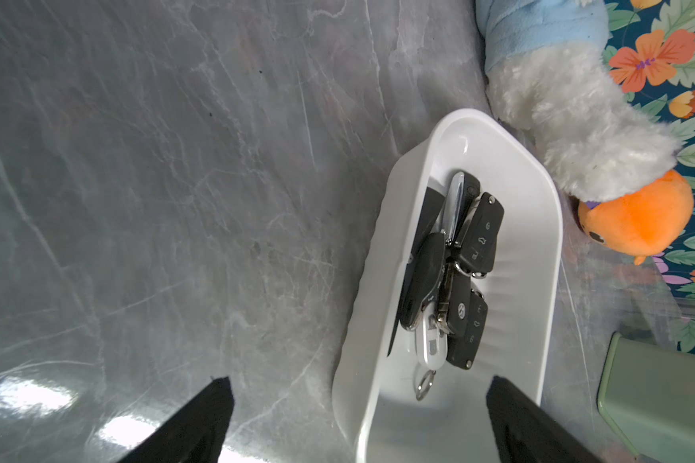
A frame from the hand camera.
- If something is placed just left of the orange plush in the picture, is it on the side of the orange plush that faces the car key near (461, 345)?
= yes
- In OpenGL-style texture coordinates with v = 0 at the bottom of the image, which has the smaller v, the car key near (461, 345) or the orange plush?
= the car key
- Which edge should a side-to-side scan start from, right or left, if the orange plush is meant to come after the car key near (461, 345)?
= left
